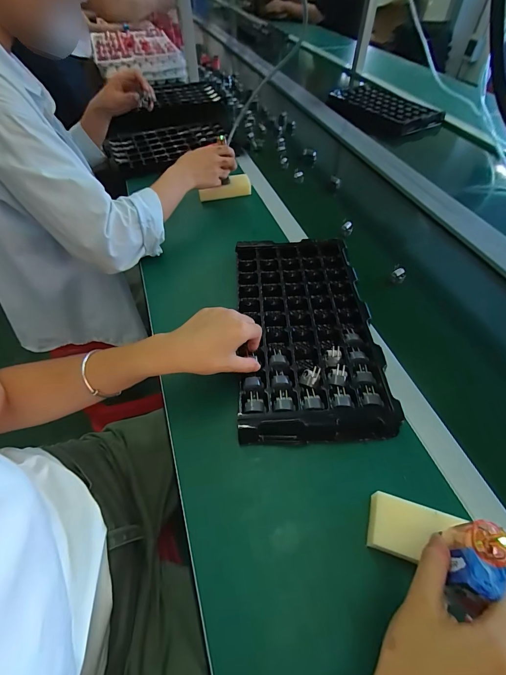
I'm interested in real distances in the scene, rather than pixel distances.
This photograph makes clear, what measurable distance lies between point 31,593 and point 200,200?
698 mm

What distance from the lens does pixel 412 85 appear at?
1.271 meters

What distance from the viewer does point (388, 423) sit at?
1.227 ft

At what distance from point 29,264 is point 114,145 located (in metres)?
0.459

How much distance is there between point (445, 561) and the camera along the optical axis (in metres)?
0.256

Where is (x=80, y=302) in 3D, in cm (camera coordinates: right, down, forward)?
(-37.9, -7.6, 69.2)

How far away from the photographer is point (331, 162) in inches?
40.37

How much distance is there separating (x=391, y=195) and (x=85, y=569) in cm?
115.6

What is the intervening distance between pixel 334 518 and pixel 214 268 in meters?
0.523

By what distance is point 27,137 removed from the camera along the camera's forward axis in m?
0.448

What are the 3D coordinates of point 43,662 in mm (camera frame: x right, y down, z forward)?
(-139, 215, 208)

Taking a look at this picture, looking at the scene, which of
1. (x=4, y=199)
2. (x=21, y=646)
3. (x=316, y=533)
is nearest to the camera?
(x=21, y=646)

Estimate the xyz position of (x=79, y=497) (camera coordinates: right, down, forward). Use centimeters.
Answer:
(-19.7, 18.1, 35.6)

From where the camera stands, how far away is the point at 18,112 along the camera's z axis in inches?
17.48

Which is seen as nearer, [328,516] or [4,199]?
[328,516]

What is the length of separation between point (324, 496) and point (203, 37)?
2879 millimetres

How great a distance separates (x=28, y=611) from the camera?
0.679ft

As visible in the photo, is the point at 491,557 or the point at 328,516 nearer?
the point at 491,557

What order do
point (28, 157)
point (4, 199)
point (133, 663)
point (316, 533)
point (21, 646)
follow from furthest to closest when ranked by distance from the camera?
point (4, 199) > point (28, 157) > point (133, 663) > point (316, 533) > point (21, 646)

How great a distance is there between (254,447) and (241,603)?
0.151 m

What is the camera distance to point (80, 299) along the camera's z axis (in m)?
0.686

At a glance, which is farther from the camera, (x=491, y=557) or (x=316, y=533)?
(x=316, y=533)

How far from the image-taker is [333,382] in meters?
0.418
